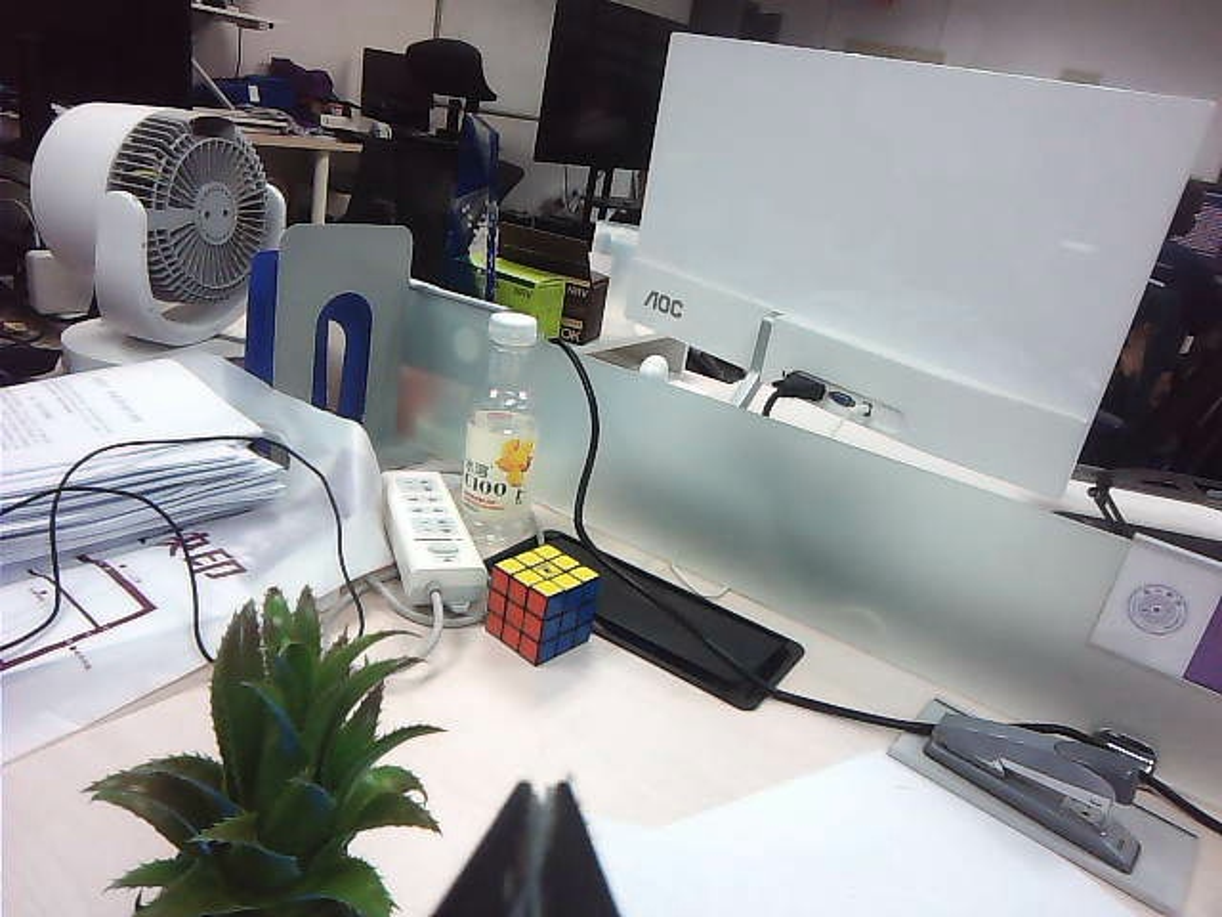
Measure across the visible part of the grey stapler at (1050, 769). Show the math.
True size ~ 5.4 cm
Edges: (1025, 813), (1068, 740)
Size in pixels = sqrt((1068 - 1025)**2 + (813 - 740)**2) = 85 px
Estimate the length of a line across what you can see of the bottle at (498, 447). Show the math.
True size ~ 20.5 cm
Edges: (496, 547), (501, 312)
Size in pixels = sqrt((501 - 496)**2 + (547 - 312)**2) = 235 px
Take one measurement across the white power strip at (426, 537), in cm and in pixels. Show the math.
True size ~ 6.0 cm
Edges: (391, 547), (463, 527)
Size in pixels = sqrt((463 - 391)**2 + (547 - 527)**2) = 75 px
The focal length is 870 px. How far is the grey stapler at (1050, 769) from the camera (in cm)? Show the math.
Distance from the camera = focal length * true size / size in pixels = 870 * 5.4 / 85 = 55.3 cm
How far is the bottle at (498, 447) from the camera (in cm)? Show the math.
Distance from the camera = focal length * true size / size in pixels = 870 * 20.5 / 235 = 75.9 cm
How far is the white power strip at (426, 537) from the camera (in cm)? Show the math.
Distance from the camera = focal length * true size / size in pixels = 870 * 6.0 / 75 = 69.6 cm
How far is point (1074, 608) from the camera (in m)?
0.616
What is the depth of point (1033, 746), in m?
0.553
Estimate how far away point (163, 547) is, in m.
0.621
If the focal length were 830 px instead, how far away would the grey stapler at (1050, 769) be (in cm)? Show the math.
Distance from the camera = focal length * true size / size in pixels = 830 * 5.4 / 85 = 52.7 cm
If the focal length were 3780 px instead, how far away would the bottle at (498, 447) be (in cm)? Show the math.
Distance from the camera = focal length * true size / size in pixels = 3780 * 20.5 / 235 = 329.7 cm
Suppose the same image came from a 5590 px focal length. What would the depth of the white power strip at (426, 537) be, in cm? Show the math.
Distance from the camera = focal length * true size / size in pixels = 5590 * 6.0 / 75 = 447.2 cm
